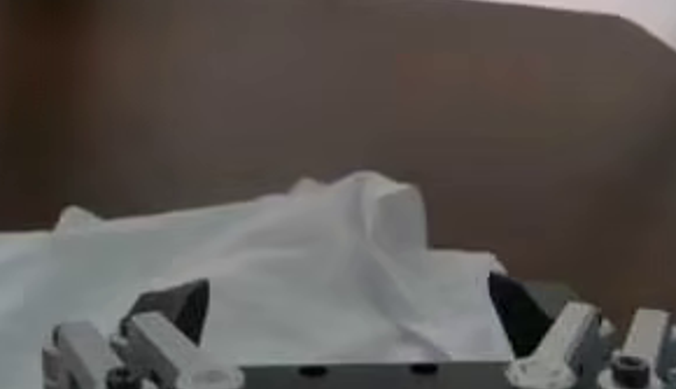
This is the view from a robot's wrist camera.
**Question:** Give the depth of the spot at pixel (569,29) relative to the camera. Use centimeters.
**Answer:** Around 76.2 centimeters

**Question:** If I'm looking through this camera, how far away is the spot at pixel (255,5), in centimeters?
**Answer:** Around 56.1 centimeters

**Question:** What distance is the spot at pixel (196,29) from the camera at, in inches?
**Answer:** Around 19.9 inches

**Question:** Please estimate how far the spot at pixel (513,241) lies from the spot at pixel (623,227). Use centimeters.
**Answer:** Around 9.9 centimeters

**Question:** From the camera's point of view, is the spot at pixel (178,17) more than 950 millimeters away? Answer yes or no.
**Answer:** No

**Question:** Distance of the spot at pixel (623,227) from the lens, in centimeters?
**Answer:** Around 49.8 centimeters

